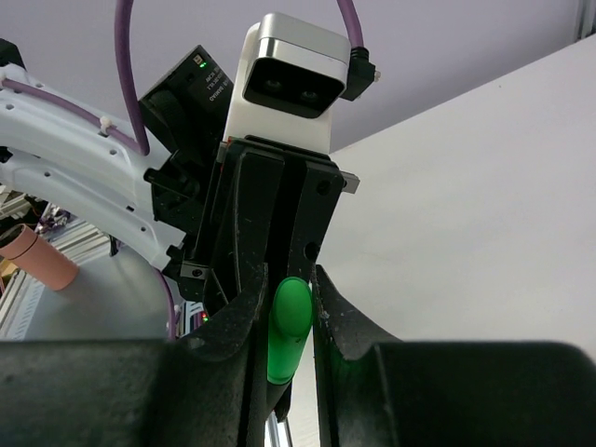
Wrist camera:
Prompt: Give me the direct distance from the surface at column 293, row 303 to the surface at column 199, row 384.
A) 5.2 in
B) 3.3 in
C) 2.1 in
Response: B

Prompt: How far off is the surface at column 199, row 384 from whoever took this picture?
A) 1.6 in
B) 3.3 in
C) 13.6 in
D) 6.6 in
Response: A

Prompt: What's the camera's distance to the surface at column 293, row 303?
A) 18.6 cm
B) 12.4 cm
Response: B

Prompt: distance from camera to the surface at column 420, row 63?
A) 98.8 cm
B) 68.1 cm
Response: B

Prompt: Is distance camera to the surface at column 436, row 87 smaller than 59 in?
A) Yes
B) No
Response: A

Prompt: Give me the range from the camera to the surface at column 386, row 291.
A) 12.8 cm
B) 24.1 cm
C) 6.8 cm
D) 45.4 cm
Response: D

